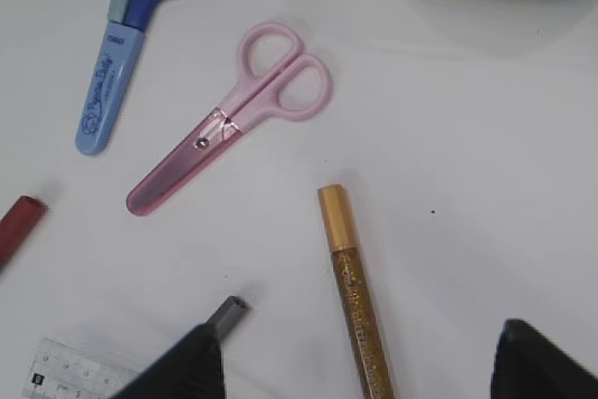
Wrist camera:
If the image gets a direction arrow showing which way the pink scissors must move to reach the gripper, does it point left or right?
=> right
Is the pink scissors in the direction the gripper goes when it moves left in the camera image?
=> yes
